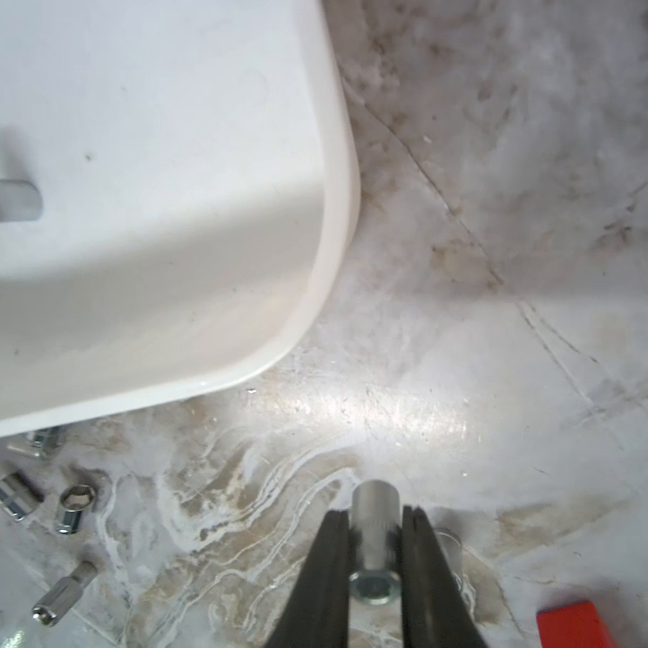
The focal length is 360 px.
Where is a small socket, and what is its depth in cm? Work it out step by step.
Position in the image: (8, 491)
Edge pixels: (0, 481), (30, 513)
Size in pixels = √((30 - 0)² + (513 - 481)²) = 44 px
Physical size ≈ 2.5 cm
Distance = focal length × physical size / size in pixels = 360 × 2.5 / 44 = 20.5 cm
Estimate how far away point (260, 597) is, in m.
0.22
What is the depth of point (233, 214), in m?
0.15
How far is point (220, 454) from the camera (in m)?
0.19
